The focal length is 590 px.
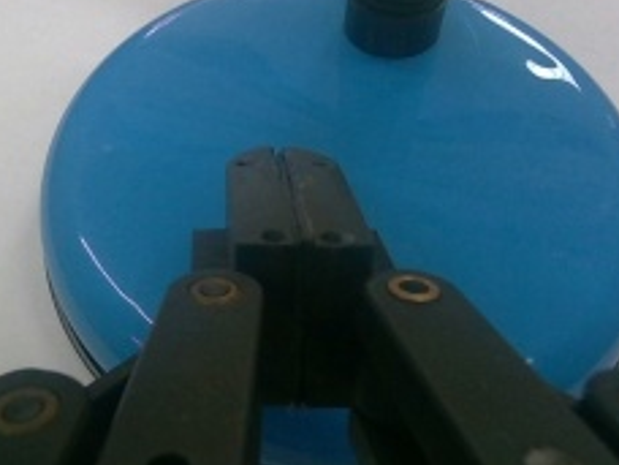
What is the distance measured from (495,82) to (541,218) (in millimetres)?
39

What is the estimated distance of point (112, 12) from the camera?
191mm

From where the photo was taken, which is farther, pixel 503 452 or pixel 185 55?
pixel 185 55

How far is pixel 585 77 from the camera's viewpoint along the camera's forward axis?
0.496 feet

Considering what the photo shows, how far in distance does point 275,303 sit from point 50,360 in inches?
2.78

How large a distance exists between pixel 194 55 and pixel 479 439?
120 millimetres

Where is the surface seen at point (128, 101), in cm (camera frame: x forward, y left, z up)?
(13.7, 4.4, 3.1)

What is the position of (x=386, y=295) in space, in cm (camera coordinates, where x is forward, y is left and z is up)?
(7.6, -0.9, -0.8)

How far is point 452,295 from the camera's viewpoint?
3.02 inches

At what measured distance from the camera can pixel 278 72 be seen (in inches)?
5.67

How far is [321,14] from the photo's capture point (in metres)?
0.157

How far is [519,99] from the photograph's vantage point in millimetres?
145

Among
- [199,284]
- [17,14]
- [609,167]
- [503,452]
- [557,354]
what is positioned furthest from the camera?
[17,14]

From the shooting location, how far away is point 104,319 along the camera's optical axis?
0.366 ft

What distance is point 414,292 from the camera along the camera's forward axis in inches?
3.03

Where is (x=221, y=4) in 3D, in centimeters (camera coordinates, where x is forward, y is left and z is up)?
(15.7, 2.4, 6.2)

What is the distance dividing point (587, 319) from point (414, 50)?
0.073 m

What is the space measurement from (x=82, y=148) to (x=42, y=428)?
8.9 cm

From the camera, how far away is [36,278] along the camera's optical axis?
0.446ft

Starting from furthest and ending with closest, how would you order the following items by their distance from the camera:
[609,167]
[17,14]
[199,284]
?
1. [17,14]
2. [609,167]
3. [199,284]

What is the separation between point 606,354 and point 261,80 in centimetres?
9.3

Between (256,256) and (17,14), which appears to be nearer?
(256,256)

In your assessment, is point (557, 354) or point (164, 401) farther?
point (557, 354)
